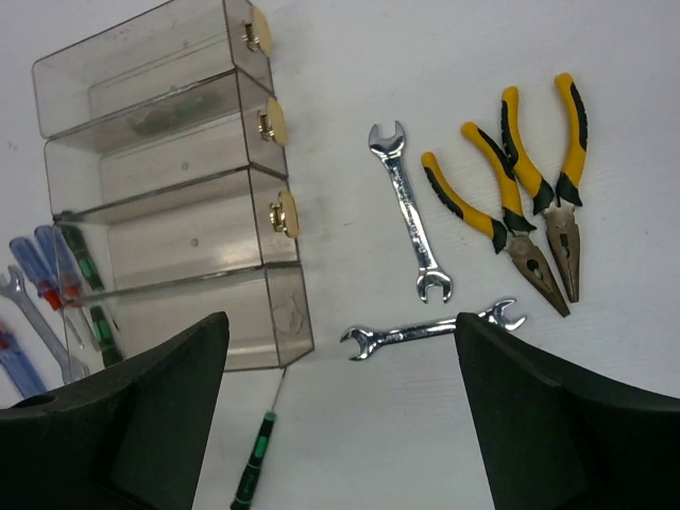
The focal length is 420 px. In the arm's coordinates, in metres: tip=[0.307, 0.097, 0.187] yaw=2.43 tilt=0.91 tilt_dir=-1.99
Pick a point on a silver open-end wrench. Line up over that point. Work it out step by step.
Silver open-end wrench: pixel (369, 339)
Going straight down, the gripper lands at: (428, 290)
Gap right in the picture ≈ -0.051 m
Gap up in the picture ≈ -0.041 m
Picture right, in the arm's axes = (cos(yaw), sin(yaw)) = (cos(2.43), sin(2.43)) = (-0.757, 0.653)
Picture up, in the arm's axes = (-sin(yaw), cos(yaw)) = (-0.653, -0.757)
Move = gap right * picture right + gap up * picture up = -0.051 * (-0.757, 0.653) + (-0.041) * (-0.653, -0.757) = (0.065, -0.002) m
Goal = tip + move = (0.307, 0.097) + (0.065, -0.002) = (0.372, 0.095) m
Distance to move = sqrt(0.065^2 + (-0.002)^2) = 0.065 m
Lined up already (within 0.02 m)? 0.065 >= 0.02, so no
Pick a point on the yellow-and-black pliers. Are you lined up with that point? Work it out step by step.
Yellow-and-black pliers: pixel (558, 211)
Going straight down, the gripper lands at: (428, 290)
Gap right in the picture ≈ 0.095 m
Gap up in the picture ≈ 0.058 m
Picture right, in the arm's axes = (cos(yaw), sin(yaw)) = (cos(2.43), sin(2.43)) = (-0.757, 0.653)
Picture up, in the arm's axes = (-sin(yaw), cos(yaw)) = (-0.653, -0.757)
Move = gap right * picture right + gap up * picture up = 0.095 * (-0.757, 0.653) + 0.058 * (-0.653, -0.757) = (-0.110, 0.018) m
Goal = tip + move = (0.307, 0.097) + (-0.110, 0.018) = (0.197, 0.115) m
Distance to move = sqrt((-0.110)^2 + 0.018^2) = 0.111 m
Lined up (within 0.02 m)? 0.111 >= 0.02, so no
